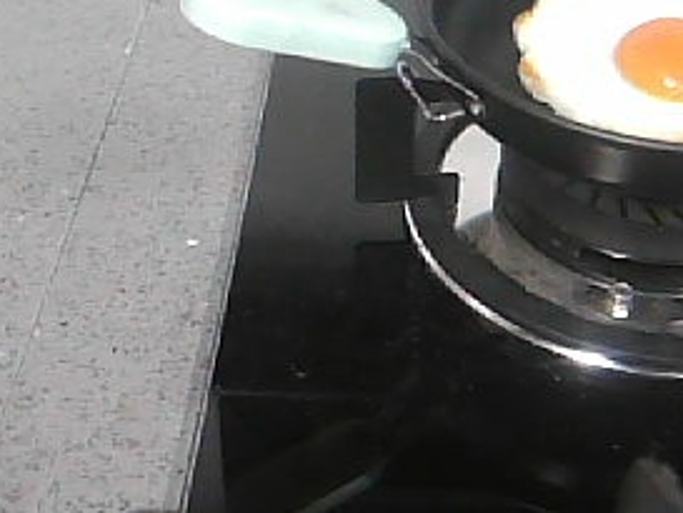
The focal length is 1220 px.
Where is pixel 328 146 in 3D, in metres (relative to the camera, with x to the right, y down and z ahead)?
(-0.005, -0.044, 0.492)

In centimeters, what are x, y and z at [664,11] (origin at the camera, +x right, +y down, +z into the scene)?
(10.8, -8.2, 41.1)

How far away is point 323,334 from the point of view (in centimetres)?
40.7

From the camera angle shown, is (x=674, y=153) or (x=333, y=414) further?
(x=333, y=414)

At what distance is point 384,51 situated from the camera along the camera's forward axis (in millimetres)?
352

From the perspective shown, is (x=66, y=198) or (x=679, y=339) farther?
(x=66, y=198)

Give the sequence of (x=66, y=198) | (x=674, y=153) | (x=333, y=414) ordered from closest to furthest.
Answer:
(x=674, y=153), (x=333, y=414), (x=66, y=198)

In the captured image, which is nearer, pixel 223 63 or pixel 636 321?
pixel 636 321

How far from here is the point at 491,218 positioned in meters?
0.432

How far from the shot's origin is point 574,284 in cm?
40.7

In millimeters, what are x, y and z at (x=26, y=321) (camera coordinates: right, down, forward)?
(-104, 22, 416)

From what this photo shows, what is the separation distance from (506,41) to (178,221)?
13.6cm

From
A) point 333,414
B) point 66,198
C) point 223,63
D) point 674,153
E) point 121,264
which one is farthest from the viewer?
point 223,63

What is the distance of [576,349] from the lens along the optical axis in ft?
1.271

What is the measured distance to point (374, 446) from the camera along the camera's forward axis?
0.369m

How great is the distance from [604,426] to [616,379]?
2.0cm

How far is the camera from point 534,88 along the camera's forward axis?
39.3cm

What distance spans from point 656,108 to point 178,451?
7.07 inches

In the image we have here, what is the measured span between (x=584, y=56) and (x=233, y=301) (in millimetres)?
142

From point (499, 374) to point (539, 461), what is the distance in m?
0.038

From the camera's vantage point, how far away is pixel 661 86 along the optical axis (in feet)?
1.252

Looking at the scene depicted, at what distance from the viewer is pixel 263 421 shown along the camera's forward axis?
0.378 meters

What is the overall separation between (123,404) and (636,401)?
0.528 feet
